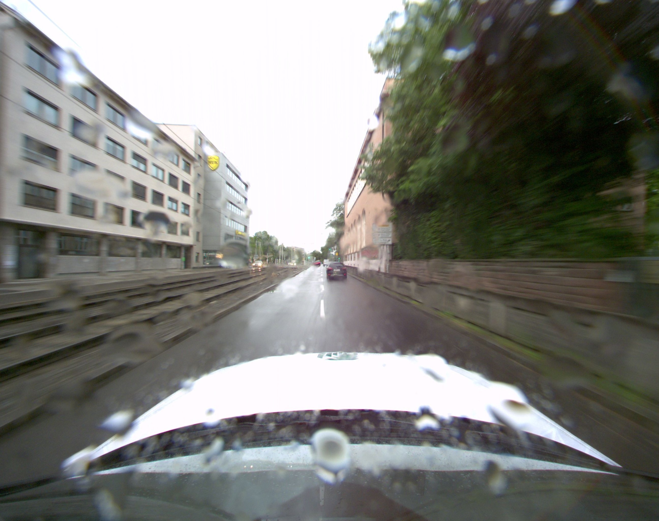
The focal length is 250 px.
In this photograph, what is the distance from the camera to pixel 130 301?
350 inches

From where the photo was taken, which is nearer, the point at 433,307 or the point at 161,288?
the point at 433,307

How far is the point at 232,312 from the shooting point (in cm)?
737

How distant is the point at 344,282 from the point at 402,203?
6.65 metres

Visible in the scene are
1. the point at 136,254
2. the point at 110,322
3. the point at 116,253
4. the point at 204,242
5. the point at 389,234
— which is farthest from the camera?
the point at 204,242

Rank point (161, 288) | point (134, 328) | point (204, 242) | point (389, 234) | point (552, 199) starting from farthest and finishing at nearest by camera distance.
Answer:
1. point (204, 242)
2. point (389, 234)
3. point (161, 288)
4. point (552, 199)
5. point (134, 328)

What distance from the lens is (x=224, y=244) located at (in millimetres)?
42254

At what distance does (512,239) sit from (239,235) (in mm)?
48943

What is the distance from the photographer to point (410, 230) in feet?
49.1

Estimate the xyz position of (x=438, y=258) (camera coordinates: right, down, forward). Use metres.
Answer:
(4.74, -0.01, 11.22)

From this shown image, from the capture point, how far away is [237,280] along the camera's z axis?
19.3 meters

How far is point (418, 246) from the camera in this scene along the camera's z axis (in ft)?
47.5

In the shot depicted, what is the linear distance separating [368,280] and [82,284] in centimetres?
1933

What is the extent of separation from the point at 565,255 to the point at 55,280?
27951mm

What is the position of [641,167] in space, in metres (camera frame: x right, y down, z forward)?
(8.03, -2.37, 6.44)

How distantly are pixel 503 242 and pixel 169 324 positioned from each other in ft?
35.0

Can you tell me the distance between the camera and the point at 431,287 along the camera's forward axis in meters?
7.40

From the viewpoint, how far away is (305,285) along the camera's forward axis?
1530 centimetres

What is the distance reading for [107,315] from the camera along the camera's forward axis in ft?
21.3

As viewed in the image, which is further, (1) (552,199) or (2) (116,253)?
(2) (116,253)

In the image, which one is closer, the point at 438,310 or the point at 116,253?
the point at 438,310

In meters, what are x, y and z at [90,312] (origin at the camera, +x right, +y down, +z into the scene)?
(-6.81, 1.48, 6.89)

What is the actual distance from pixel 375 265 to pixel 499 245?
51.1 feet
